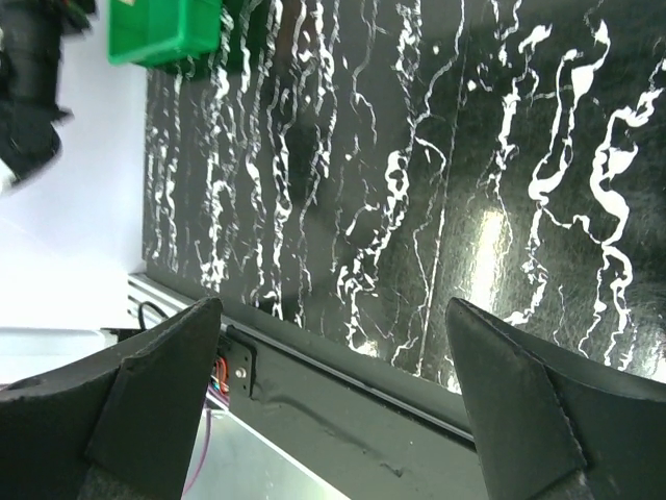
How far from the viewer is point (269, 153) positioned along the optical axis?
0.498 m

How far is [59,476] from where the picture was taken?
64 millimetres

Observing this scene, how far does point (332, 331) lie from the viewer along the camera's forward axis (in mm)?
443

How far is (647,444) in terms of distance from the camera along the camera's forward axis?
54 millimetres

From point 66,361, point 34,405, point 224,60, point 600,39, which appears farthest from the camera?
point 66,361

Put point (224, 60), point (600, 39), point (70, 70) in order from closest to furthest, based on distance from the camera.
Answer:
point (600, 39) < point (224, 60) < point (70, 70)

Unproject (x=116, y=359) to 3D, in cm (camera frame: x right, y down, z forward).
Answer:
(-4.8, 2.3, 8.8)

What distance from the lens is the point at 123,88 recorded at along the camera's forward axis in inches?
27.76

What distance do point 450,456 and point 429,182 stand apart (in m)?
0.241

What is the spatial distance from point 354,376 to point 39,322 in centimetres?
59.8

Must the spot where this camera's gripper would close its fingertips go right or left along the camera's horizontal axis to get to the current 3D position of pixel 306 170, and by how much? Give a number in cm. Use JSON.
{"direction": "left", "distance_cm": 3.3}

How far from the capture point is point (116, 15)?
2.102ft

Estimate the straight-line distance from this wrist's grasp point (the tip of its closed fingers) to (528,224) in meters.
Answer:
0.217

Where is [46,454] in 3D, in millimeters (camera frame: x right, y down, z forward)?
(-44, 30, 60)

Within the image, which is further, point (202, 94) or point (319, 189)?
point (202, 94)

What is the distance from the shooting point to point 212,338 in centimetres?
13.9

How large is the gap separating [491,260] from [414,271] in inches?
2.82

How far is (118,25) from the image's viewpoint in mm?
644

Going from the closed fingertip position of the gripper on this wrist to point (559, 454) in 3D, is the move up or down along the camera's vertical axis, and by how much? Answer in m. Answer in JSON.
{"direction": "down", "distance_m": 0.018}

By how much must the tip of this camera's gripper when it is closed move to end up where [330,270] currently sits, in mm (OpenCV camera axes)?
(-6, -2, 291)

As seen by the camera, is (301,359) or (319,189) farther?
(301,359)

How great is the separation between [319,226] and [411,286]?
12.8 centimetres

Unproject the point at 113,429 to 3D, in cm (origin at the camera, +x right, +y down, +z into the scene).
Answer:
(-4.3, 3.4, 7.8)

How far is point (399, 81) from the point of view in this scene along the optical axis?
0.371 meters

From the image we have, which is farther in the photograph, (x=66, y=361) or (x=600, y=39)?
(x=66, y=361)

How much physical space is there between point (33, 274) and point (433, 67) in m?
0.702

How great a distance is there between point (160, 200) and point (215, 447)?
1.341 feet
